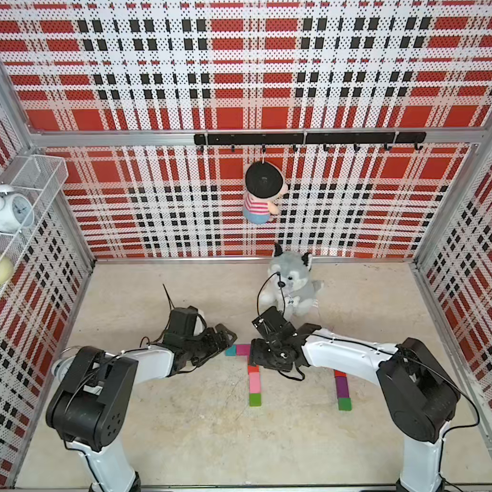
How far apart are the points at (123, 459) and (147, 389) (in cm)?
31.9
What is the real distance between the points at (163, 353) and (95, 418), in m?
0.212
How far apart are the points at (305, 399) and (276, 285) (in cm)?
31.3
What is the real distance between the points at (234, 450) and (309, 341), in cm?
36.7
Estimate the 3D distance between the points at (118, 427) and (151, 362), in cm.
13.6
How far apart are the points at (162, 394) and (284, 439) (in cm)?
33.4
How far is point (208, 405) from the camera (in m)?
0.909
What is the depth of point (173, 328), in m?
0.784
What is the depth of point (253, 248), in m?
1.278
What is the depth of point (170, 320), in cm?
78.6
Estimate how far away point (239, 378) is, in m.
0.954
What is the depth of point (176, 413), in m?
0.896
